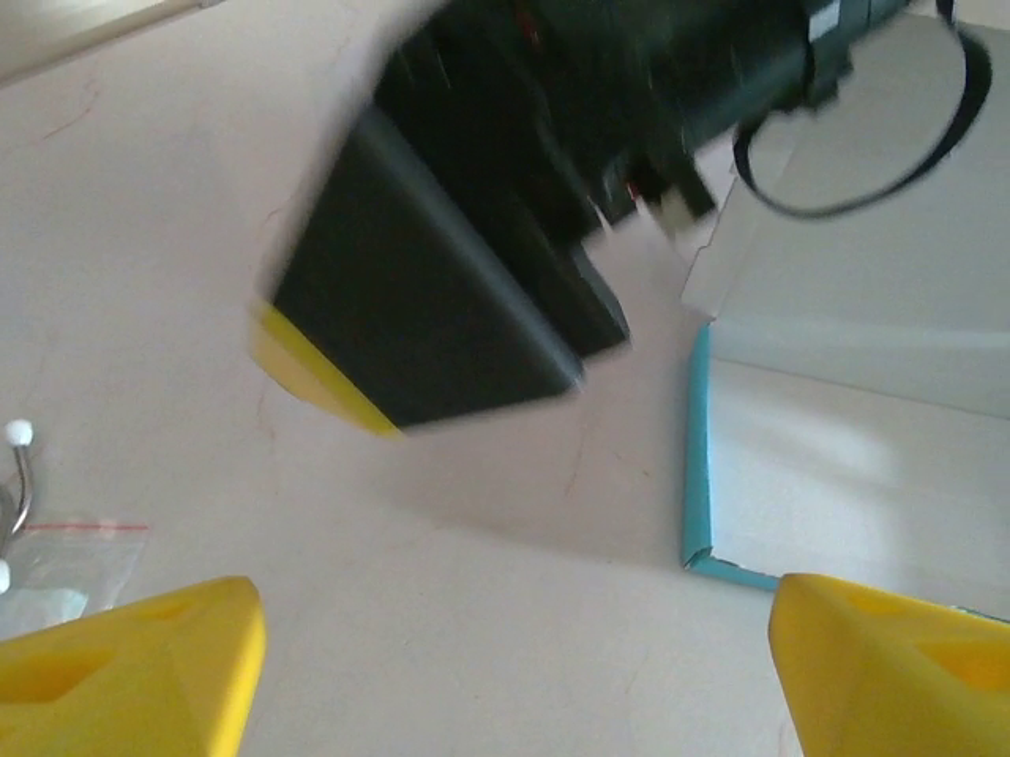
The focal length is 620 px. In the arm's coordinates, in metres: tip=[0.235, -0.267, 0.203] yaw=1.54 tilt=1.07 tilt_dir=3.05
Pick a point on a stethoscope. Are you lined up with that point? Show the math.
Stethoscope: at (16, 513)
Where the gripper would land if it went straight down: (472, 734)
Error right in the image ≈ -0.206 m
Error up in the image ≈ 0.085 m
Image right, in the arm's axes = (cos(yaw), sin(yaw)) = (cos(1.54), sin(1.54)) = (0.031, 1.000)
Image up, in the arm's axes = (-sin(yaw), cos(yaw)) = (-1.000, 0.031)
Move = error right × image right + error up × image up = -0.206 × (0.031, 1.000) + 0.085 × (-1.000, 0.031) = (-0.091, -0.203) m
Target = tip + move = (0.235, -0.267) + (-0.091, -0.203) = (0.144, -0.470) m
Distance to move = √((-0.091)² + (-0.203)²) = 0.222 m
Lined up (within 0.02 m)? 0.222 ≥ 0.02, so no
